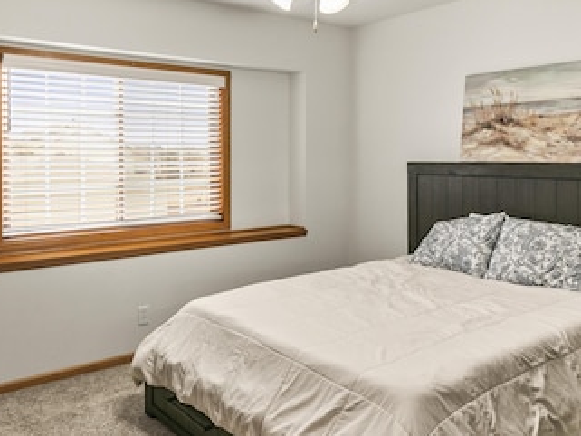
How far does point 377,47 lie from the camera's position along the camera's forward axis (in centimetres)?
485

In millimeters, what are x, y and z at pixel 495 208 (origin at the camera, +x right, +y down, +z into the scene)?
(1345, -58, 4002)

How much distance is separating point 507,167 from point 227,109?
6.80ft

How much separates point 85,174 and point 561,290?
2984 mm

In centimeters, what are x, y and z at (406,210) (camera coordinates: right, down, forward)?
(89, -5, 466)

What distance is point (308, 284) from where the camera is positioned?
10.8ft

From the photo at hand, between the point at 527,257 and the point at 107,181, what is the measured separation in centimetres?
272

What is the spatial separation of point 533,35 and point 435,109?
32.5 inches

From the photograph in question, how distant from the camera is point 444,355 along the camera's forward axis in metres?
2.16

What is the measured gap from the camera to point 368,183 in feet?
16.4

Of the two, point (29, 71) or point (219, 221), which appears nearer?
point (29, 71)

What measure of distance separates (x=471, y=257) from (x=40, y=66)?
2922mm

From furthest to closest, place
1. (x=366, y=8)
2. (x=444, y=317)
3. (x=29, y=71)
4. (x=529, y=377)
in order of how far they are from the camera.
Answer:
(x=366, y=8), (x=29, y=71), (x=444, y=317), (x=529, y=377)

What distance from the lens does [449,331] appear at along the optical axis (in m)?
2.45

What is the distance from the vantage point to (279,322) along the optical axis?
2.58 metres

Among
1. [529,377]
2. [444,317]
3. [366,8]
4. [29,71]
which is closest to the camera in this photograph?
[529,377]

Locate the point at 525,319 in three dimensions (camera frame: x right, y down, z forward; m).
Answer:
(1.02, 0.44, 2.62)

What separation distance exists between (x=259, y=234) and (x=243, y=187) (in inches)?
16.2

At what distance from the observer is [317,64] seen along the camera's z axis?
4.86 metres

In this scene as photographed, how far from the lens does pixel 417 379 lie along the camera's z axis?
6.42 ft

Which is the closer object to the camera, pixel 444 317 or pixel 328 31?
pixel 444 317

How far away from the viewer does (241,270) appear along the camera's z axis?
449cm

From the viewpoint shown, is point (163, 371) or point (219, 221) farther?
point (219, 221)
